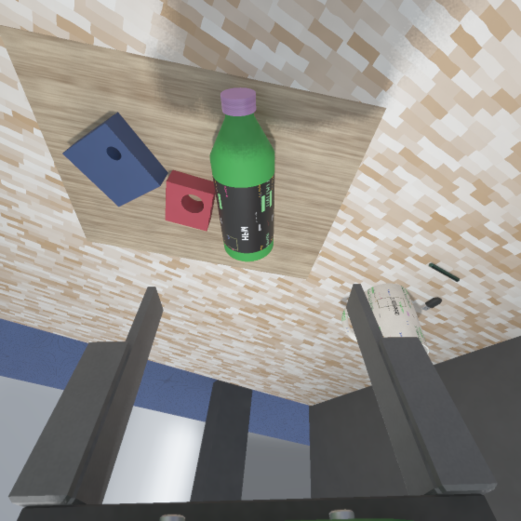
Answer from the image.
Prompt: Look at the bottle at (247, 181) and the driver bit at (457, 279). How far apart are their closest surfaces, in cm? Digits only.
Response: 24

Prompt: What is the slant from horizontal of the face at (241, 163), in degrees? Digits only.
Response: 30

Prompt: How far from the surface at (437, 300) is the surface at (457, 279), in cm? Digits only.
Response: 5

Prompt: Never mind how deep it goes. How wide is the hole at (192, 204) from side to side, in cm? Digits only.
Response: 3

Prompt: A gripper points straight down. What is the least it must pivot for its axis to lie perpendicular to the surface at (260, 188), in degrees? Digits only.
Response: 37

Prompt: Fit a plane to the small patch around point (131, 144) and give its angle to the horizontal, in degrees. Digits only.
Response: 89

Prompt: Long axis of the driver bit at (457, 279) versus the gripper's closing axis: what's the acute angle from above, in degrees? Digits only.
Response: 29

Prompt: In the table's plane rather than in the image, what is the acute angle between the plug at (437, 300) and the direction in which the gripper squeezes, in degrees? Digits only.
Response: 68

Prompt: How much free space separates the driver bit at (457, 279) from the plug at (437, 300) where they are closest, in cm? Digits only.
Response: 4

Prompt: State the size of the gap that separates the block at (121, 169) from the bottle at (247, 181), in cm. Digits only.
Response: 7

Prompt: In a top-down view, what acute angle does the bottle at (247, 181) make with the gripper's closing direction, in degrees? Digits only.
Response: 88

